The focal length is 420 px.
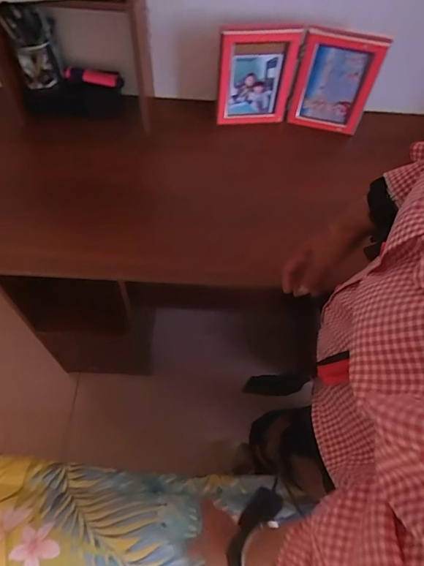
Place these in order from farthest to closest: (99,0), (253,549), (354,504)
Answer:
(99,0) → (253,549) → (354,504)

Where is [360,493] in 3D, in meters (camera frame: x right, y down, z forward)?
(0.099, 0.140, 0.281)

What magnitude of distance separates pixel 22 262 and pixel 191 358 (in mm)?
747

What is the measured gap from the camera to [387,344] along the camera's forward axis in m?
0.267

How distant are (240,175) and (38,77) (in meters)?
0.418

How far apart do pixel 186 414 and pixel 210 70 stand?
968 mm

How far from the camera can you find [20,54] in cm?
72.5

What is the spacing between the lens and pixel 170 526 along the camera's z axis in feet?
2.107

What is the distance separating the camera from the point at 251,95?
2.603 ft

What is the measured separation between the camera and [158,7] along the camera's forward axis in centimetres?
69.1

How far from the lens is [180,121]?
2.792ft

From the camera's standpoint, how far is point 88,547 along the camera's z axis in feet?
1.989

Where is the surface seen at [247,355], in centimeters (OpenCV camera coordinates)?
(11.0, 22.3, 130.1)

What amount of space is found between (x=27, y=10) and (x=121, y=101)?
0.216 m

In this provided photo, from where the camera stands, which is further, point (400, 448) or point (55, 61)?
point (55, 61)

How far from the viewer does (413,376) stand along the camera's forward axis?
248 mm

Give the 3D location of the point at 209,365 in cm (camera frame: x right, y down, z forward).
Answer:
(-0.8, 25.9, 132.2)

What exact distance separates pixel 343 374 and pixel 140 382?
1.036 meters

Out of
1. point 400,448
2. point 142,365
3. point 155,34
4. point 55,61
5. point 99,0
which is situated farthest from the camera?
point 142,365

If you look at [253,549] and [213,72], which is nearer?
[253,549]

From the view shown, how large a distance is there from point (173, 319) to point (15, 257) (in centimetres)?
70.5

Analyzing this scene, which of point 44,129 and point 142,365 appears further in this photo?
point 142,365

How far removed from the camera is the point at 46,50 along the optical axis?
0.739 m
